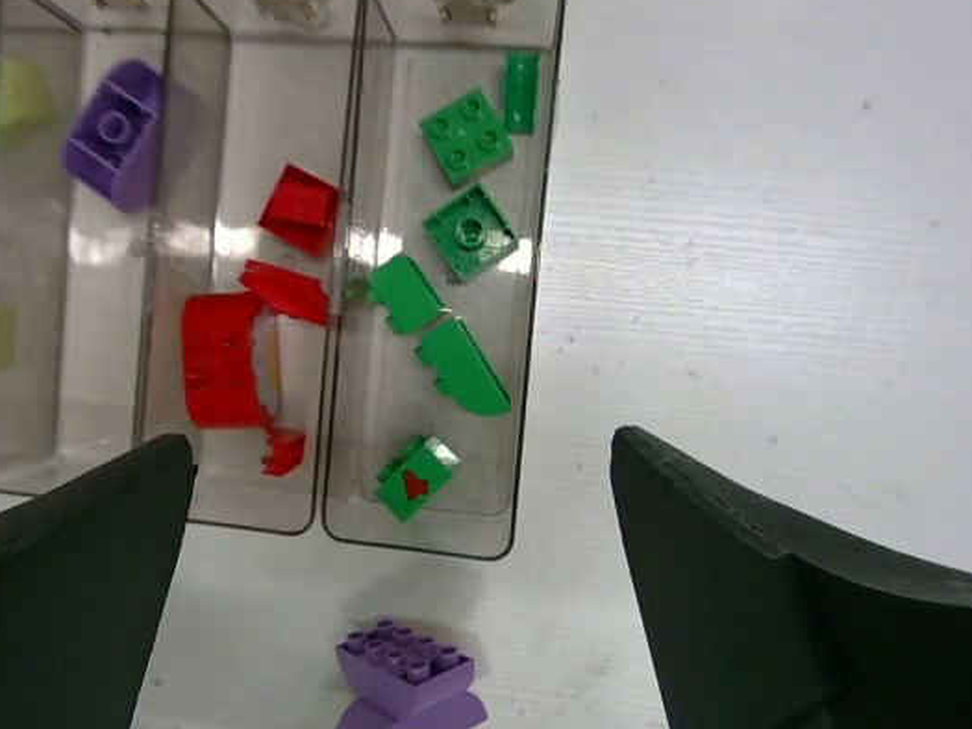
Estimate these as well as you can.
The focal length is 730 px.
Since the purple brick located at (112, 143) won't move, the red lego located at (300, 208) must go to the left in the image to meet it.
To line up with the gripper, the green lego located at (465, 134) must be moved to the left in this image.
